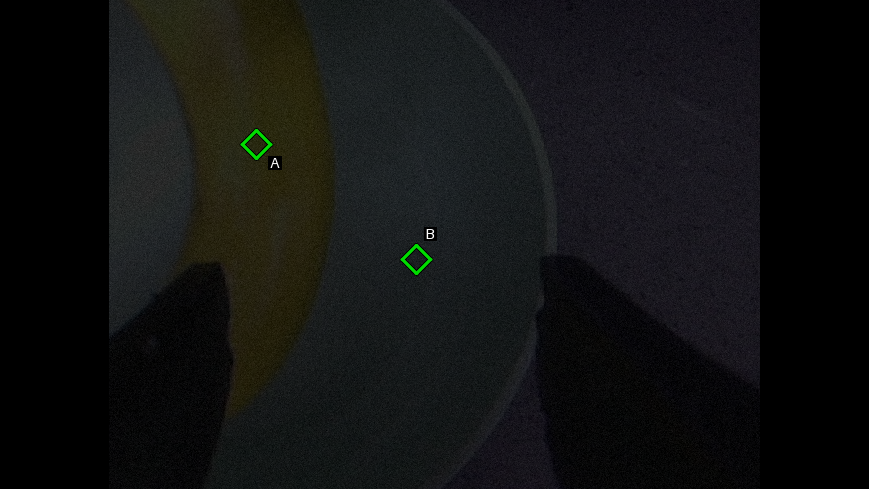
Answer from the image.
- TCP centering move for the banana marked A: 2.7 centimeters left, then 0.6 centimeters up
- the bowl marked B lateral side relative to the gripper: Right
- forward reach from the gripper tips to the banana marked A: 6.9 centimeters
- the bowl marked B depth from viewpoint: 29.2 centimeters
